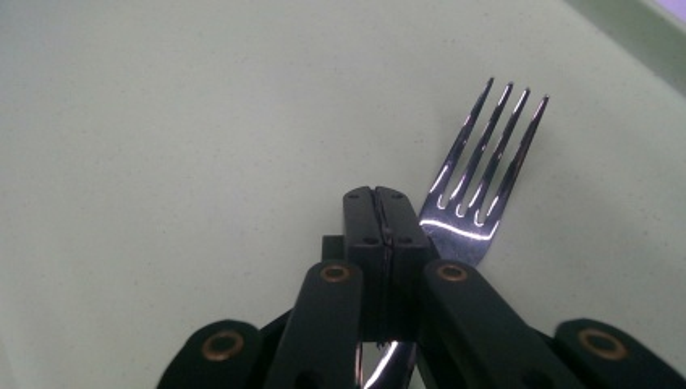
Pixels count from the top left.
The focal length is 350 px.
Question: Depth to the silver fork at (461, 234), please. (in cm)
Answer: Looking through the camera, the silver fork at (461, 234) is about 11.6 centimetres away.

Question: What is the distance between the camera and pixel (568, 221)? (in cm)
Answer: The estimated depth of pixel (568, 221) from the camera is 11.5 centimetres.

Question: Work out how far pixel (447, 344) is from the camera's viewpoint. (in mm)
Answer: Measured from the camera, pixel (447, 344) is 59 millimetres away.

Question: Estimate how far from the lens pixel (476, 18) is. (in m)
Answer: From the viewpoint of this photo, pixel (476, 18) is 0.138 metres away.

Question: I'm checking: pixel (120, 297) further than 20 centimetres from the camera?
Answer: nope

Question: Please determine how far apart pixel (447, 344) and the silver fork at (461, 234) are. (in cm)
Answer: As the crow flies, pixel (447, 344) to the silver fork at (461, 234) is 6.2 centimetres.

